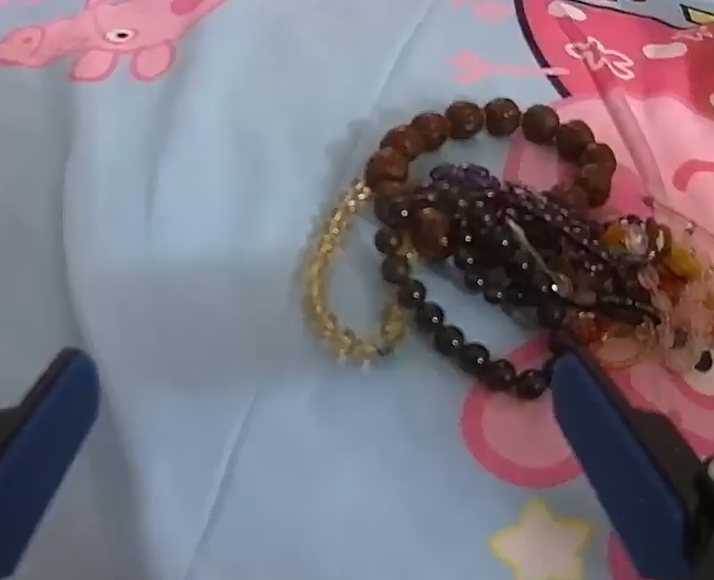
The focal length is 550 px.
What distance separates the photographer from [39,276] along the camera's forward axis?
18.2 centimetres

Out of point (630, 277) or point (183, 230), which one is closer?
point (630, 277)

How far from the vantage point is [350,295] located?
179 mm

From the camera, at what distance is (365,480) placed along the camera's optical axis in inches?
5.67

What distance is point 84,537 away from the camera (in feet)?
0.430

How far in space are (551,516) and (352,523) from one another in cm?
5.3

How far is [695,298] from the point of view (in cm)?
16.3

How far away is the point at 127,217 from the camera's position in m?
0.198

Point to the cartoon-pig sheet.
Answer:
(154,198)

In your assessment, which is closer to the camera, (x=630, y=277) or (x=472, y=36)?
(x=630, y=277)

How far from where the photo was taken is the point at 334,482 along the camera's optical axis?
0.144 meters

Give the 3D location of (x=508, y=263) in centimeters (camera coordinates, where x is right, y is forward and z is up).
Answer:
(4.7, 16.7, 0.8)

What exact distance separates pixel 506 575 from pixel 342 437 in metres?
0.060

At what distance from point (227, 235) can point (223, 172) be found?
0.110 feet

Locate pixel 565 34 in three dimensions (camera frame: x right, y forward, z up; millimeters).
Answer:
(123, 279, 143)

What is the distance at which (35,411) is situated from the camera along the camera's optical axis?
0.270ft

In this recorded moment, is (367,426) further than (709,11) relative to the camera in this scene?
No

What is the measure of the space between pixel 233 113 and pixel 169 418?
5.59 inches
